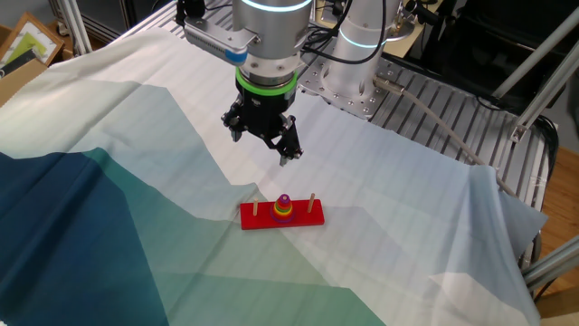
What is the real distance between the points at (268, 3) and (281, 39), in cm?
5.2
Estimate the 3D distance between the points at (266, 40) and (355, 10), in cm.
54.2
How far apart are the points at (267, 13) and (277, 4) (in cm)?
1.6
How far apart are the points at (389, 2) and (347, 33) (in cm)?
13.0
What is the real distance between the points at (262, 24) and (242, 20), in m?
0.03
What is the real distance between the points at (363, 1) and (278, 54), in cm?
51.6
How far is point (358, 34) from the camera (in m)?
1.00
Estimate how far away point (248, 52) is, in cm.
52.2
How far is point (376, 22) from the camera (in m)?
0.96
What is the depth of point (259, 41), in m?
0.50
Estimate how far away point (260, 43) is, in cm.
50.4
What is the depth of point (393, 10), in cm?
95.6
